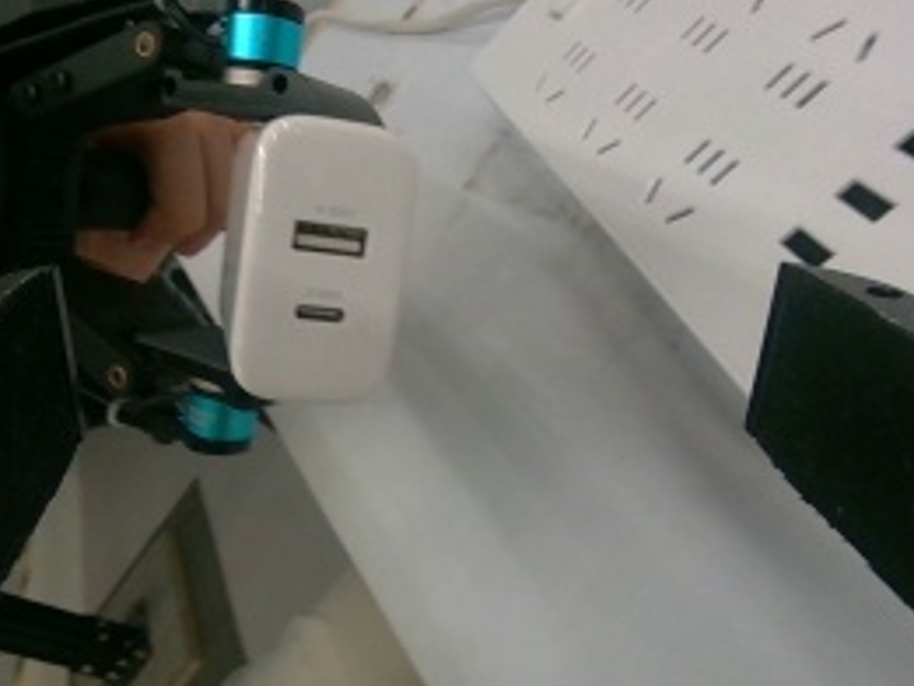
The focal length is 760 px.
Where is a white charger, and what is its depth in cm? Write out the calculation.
Position in the image: (323, 173)
Edge pixels: (293, 402), (333, 121)
Size in pixels = √((333 − 293)² + (402 − 121)²) = 284 px
True size ≈ 4.7 cm
Depth = focal length × true size ÷ size in pixels = 760 × 4.7 ÷ 284 = 12.6 cm
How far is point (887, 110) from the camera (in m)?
0.16
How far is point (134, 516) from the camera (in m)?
2.05
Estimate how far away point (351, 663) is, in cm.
38.5
